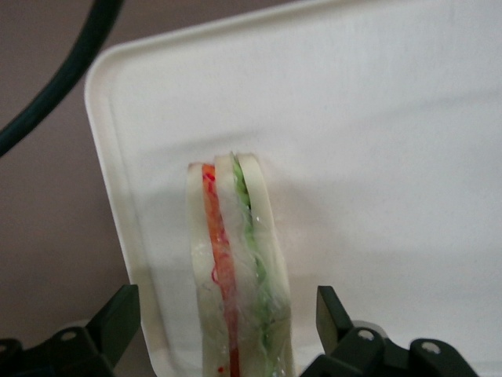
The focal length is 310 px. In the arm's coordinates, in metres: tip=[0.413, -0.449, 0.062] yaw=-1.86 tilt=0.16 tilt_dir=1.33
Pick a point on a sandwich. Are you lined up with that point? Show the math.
Sandwich: at (240, 260)
Where the gripper would land: (230, 290)
Error right in the image ≈ 0.006 m
Error up in the image ≈ 0.016 m
Image right, in the arm's axes = (cos(yaw), sin(yaw)) = (cos(-1.86), sin(-1.86)) = (-0.285, -0.958)
Image up, in the arm's axes = (-sin(yaw), cos(yaw)) = (0.958, -0.285)
Move = error right × image right + error up × image up = 0.006 × (-0.285, -0.958) + 0.016 × (0.958, -0.285) = (0.014, -0.010) m
New position = tip + move = (0.413, -0.449) + (0.014, -0.010) = (0.427, -0.459) m
Distance to move = √(0.014² + (-0.010)²) = 0.017 m
Lined up (within 0.02 m)? 0.017 < 0.02, so yes
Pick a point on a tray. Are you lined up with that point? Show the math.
Tray: at (377, 118)
Where the gripper would land: (230, 290)
Error right in the image ≈ 0.084 m
Error up in the image ≈ 0.092 m
Image right, in the arm's axes = (cos(yaw), sin(yaw)) = (cos(-1.86), sin(-1.86)) = (-0.285, -0.958)
Image up, in the arm's axes = (-sin(yaw), cos(yaw)) = (0.958, -0.285)
Move = error right × image right + error up × image up = 0.084 × (-0.285, -0.958) + 0.092 × (0.958, -0.285) = (0.064, -0.107) m
New position = tip + move = (0.413, -0.449) + (0.064, -0.107) = (0.477, -0.556) m
Distance to move = √(0.064² + (-0.107)²) = 0.125 m
Lined up (within 0.02 m)? 0.125 ≥ 0.02, so no
